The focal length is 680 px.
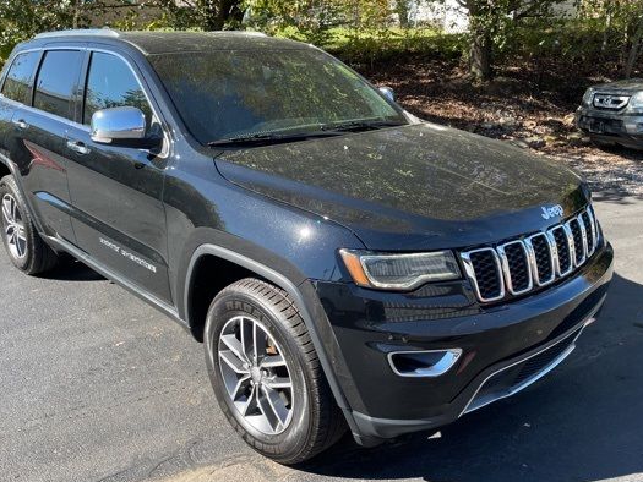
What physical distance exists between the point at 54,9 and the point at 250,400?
27.0ft

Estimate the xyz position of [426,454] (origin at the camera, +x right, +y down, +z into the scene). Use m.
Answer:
(0.48, 0.97, 3.12)

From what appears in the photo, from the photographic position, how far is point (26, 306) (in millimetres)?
4823

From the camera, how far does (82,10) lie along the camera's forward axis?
10206mm

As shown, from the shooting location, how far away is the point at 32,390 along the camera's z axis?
12.1ft

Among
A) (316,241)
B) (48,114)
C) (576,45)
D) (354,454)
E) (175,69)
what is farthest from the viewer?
(576,45)

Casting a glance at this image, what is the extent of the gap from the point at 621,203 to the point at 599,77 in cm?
800

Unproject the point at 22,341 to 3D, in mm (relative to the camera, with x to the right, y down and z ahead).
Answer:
(-1893, 640, 4284)

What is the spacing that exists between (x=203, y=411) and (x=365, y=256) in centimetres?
144

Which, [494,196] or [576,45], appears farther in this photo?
[576,45]

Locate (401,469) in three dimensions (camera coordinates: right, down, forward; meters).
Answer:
(0.35, 1.00, 3.02)

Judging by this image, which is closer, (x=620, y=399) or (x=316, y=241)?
(x=316, y=241)

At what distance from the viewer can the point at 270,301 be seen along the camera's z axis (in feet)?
9.15

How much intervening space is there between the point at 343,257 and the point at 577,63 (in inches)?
568

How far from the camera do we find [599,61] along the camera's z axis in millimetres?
15419

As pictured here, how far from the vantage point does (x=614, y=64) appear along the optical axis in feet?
50.4

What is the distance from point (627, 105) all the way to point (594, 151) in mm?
1225

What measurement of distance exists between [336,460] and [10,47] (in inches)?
336

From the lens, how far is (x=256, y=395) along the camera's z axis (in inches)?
122

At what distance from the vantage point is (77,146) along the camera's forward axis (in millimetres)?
4040

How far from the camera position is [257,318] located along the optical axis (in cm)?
288

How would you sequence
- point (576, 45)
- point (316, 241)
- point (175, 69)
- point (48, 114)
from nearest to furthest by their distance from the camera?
1. point (316, 241)
2. point (175, 69)
3. point (48, 114)
4. point (576, 45)
